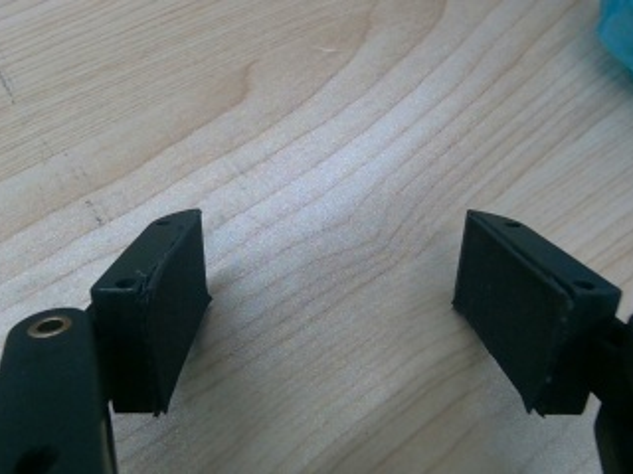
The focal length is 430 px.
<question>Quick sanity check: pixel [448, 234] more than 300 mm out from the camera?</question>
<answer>no</answer>
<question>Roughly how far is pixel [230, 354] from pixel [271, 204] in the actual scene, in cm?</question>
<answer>Roughly 4.3 cm in a straight line.</answer>
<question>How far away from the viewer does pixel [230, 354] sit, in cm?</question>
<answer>10.2 cm, roughly.</answer>
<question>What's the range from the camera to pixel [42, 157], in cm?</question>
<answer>Maybe 12.8 cm.</answer>
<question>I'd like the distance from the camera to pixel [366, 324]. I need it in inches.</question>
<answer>I'd estimate 4.2 in.</answer>
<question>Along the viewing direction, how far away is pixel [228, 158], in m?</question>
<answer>I'd estimate 0.129 m.</answer>
